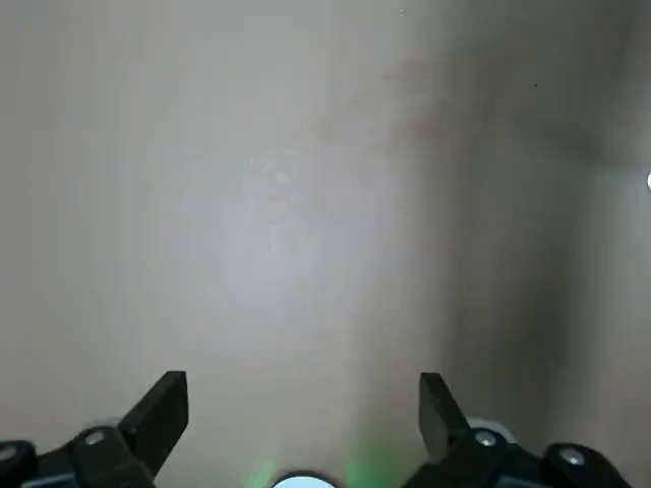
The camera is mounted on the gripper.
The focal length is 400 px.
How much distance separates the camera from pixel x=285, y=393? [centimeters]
64 cm
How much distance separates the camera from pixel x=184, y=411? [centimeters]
15 cm
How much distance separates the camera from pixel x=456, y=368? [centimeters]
61 cm
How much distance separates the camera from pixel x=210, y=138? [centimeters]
54 cm
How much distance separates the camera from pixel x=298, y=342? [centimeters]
61 cm
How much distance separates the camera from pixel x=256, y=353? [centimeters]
62 cm
